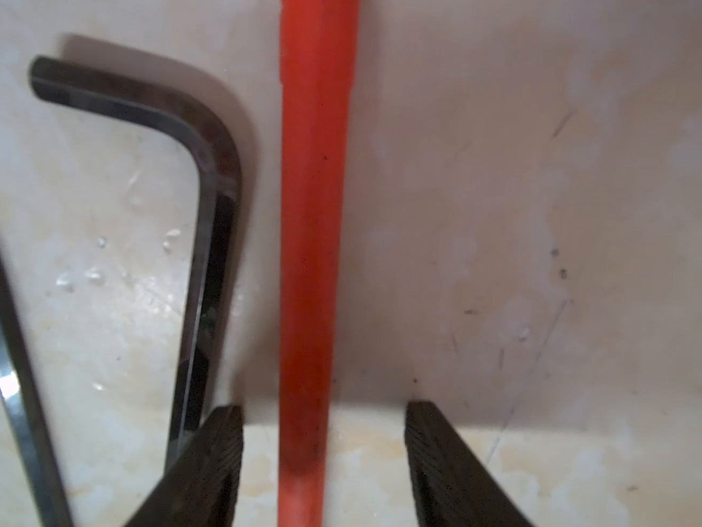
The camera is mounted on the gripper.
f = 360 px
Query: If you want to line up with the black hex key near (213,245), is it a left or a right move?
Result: Going by the photo, left.
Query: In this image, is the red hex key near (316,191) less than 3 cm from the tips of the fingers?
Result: No.
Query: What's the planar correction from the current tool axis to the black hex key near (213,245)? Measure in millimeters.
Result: Go 25 mm left and 46 mm up.
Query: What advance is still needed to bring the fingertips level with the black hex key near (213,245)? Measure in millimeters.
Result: That'd be 12 mm.
